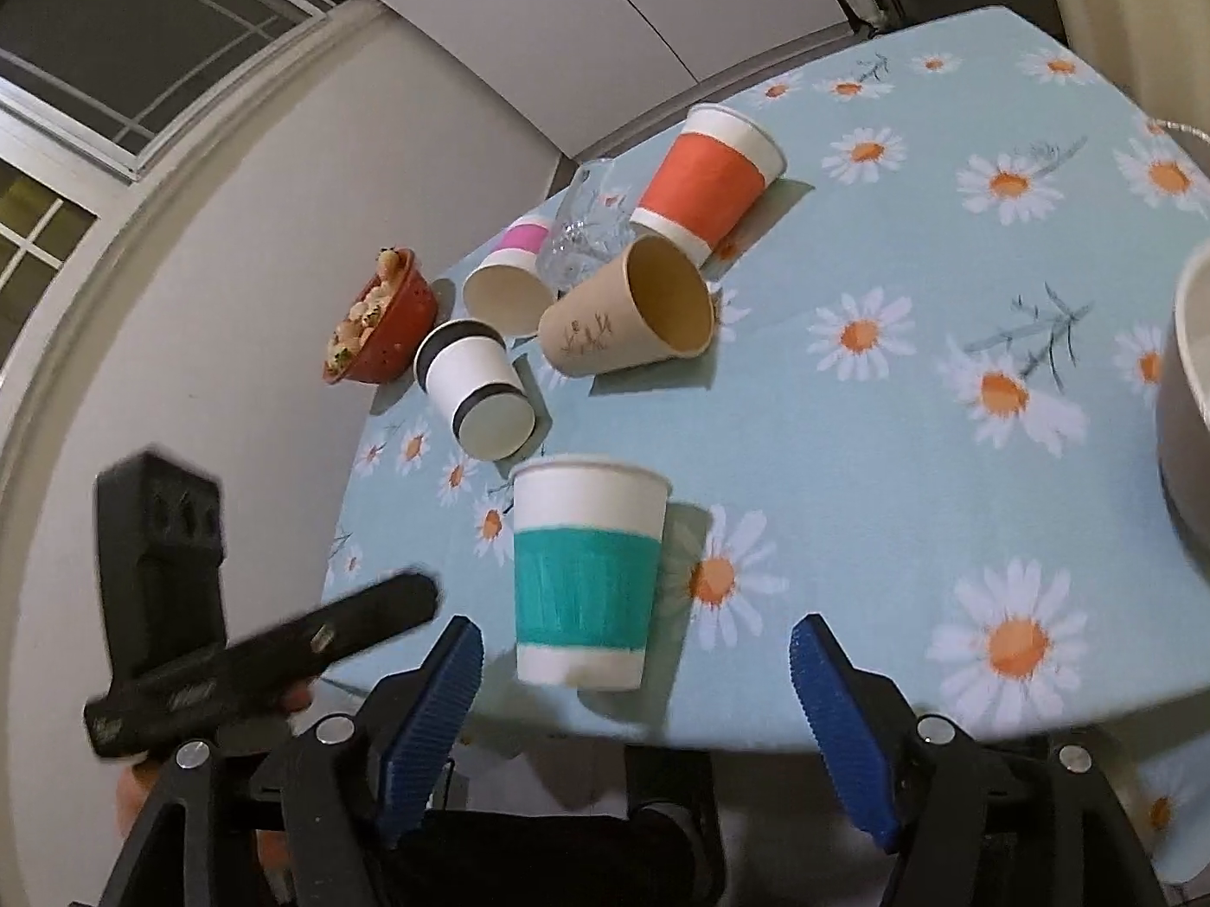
<question>The teal-banded cup at (587,516) is fixed in place. Closer to the camera or farther from it: which way does the black-banded white cup at (463,368) have to go to reach it?</question>
<answer>closer</answer>
<question>Is the black-banded white cup at (463,368) wider than a width of 0.11 m? (Y/N)</question>
<answer>N</answer>
<question>I need the black-banded white cup at (463,368) at the brown cup at (655,302). Do I move it left or right in the picture?</question>
<answer>right</answer>
<question>Which way across the photo must the black-banded white cup at (463,368) be dragged so that it reaches the orange cup at (722,162)? Answer right or left.</question>
<answer>right</answer>
<question>On the screen, to get to the brown cup at (655,302), which vertical direction does the orange cup at (722,162) need to take?</question>
<answer>down</answer>
